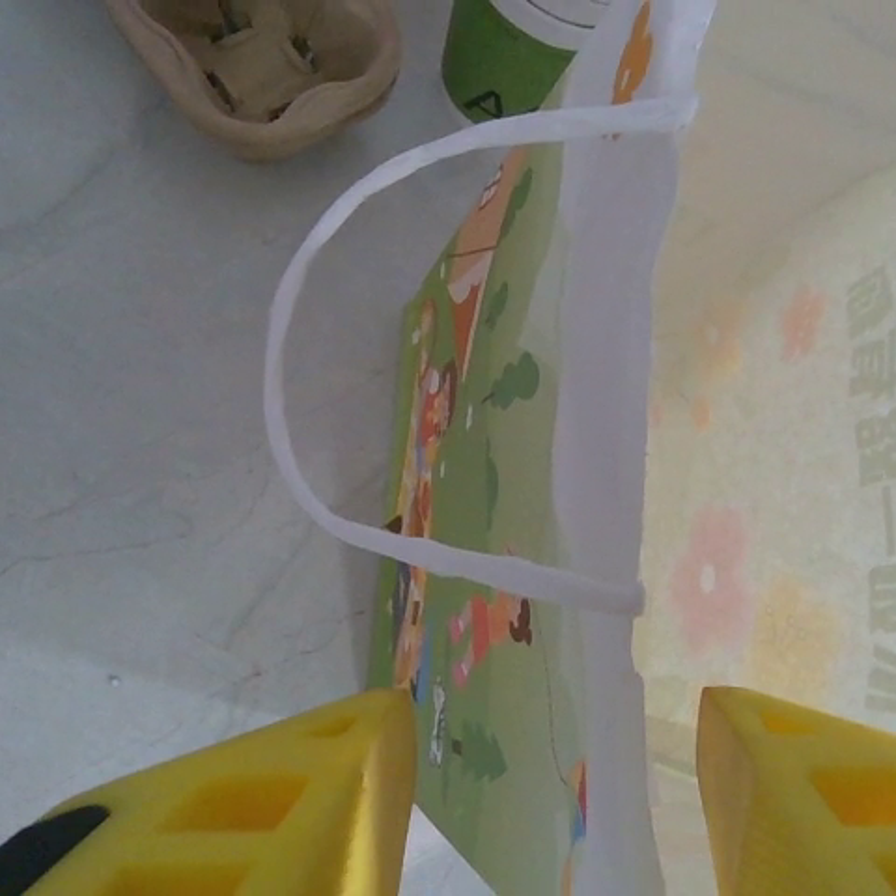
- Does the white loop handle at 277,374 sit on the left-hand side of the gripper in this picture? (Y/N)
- Y
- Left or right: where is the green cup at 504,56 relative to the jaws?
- It's left for the green cup at 504,56.
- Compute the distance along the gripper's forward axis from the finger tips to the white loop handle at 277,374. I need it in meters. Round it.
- Roughly 0.25 meters ahead of the tips.
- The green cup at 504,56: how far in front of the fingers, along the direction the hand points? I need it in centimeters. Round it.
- Looks like 31 centimeters.
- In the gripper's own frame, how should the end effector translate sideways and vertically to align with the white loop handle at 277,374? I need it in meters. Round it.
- Move 0.12 meters left and 0.04 meters down.
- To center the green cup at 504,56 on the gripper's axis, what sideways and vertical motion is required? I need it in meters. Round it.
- It's 0.02 meters left and 0.09 meters up.
